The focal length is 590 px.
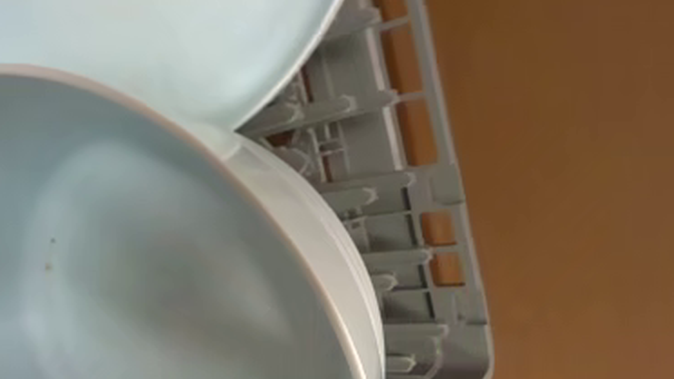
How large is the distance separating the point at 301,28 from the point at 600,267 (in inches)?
17.49

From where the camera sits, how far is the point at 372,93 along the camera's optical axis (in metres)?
0.434

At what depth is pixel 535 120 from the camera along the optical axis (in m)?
0.520

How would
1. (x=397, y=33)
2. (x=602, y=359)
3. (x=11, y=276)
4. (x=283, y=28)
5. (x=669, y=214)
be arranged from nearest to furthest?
1. (x=11, y=276)
2. (x=283, y=28)
3. (x=397, y=33)
4. (x=669, y=214)
5. (x=602, y=359)

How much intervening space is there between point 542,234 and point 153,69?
43.6 cm

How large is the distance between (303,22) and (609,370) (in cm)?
50.0

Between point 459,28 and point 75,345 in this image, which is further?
point 459,28

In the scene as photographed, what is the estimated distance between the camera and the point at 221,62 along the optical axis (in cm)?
17.8

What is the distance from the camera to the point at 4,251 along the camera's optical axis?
0.143 meters

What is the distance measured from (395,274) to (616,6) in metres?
0.282

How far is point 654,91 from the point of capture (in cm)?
46.8

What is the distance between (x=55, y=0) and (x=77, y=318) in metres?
0.109

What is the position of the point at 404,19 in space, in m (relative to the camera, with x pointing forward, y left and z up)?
(0.421, -0.049, 0.121)

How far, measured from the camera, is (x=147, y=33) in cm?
19.1

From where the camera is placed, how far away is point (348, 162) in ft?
1.479

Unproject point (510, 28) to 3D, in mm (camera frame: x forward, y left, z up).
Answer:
(515, -153, 142)

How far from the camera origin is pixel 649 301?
50.1cm

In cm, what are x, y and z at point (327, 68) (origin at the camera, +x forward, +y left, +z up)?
(44.7, 0.7, 9.1)

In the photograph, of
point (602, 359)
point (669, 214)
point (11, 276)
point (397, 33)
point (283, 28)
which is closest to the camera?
point (11, 276)

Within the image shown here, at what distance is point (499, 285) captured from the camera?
0.567 metres

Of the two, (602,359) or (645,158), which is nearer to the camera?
(645,158)

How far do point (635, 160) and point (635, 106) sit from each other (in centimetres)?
4.6

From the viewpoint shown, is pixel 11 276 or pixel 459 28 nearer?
pixel 11 276
